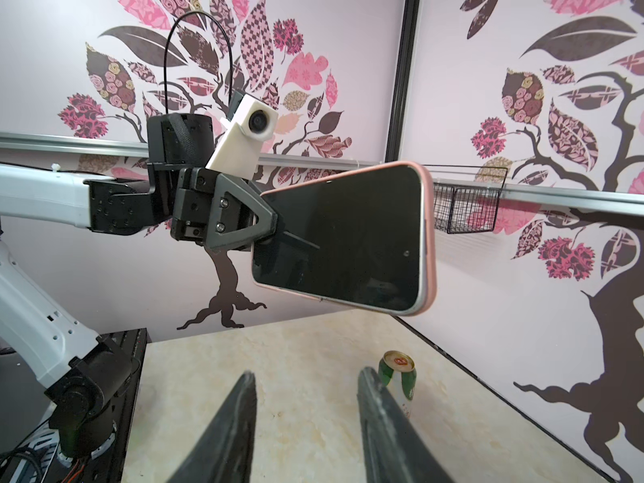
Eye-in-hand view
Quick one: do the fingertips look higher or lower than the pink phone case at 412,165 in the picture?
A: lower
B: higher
A
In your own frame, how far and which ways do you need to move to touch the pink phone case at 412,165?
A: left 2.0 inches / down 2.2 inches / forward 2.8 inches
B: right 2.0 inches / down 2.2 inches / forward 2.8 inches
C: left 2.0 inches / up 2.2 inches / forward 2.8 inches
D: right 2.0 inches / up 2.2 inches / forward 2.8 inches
D
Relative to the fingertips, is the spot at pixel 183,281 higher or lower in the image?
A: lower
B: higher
B
